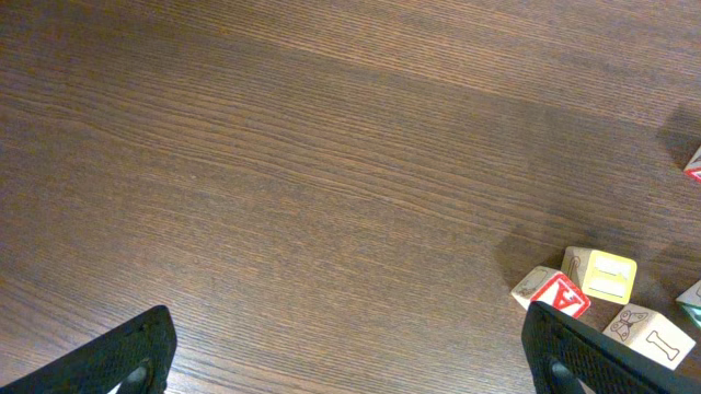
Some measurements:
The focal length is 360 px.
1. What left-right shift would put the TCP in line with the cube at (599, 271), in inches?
right: 6.5 in
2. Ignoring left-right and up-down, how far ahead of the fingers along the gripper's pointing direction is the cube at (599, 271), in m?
0.117 m
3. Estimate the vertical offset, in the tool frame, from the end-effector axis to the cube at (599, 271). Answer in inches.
down: 2.9 in
